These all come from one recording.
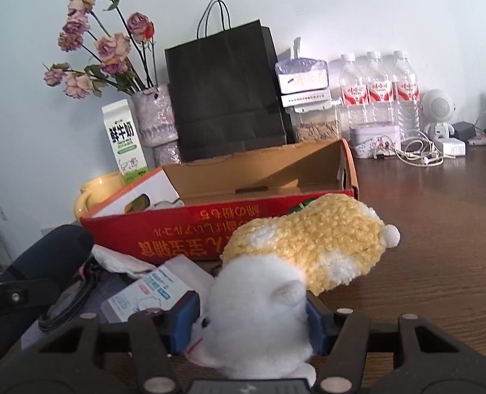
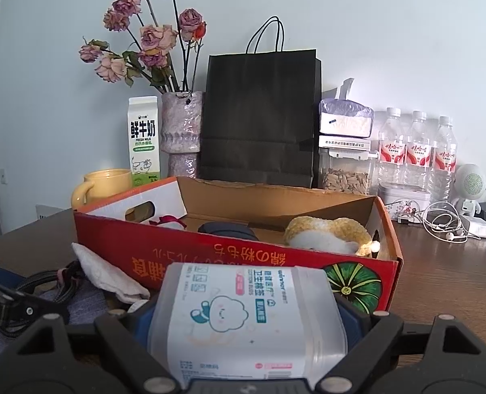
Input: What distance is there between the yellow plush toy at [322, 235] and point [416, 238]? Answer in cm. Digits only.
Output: 27.0
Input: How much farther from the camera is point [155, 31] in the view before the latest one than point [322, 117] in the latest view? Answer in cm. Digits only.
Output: 18.8
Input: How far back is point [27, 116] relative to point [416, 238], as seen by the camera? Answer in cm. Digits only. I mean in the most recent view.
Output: 65.7
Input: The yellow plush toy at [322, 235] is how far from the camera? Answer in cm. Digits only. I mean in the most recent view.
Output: 28.3
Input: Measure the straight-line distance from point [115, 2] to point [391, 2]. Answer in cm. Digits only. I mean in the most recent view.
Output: 62.2
